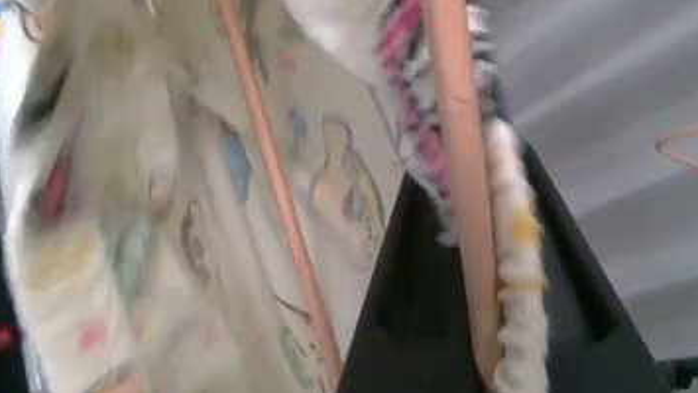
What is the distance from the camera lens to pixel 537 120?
145.5 cm

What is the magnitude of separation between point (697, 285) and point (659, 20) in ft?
1.702

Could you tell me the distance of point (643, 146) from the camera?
123.4 centimetres

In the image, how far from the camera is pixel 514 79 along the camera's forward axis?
4.957 feet

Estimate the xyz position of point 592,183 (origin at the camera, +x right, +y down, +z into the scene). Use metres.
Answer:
(0.537, -0.029, 1.350)

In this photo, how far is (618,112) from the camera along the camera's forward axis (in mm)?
1274

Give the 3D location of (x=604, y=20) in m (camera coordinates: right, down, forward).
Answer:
(0.540, -0.372, 1.273)

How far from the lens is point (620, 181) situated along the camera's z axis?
1.284 metres

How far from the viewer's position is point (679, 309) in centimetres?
119.1

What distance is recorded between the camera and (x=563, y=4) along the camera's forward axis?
1.364 meters

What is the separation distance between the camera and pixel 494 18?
5.066 feet

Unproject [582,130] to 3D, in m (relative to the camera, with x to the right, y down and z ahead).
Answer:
(0.520, -0.147, 1.358)

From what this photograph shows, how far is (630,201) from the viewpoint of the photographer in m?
1.263
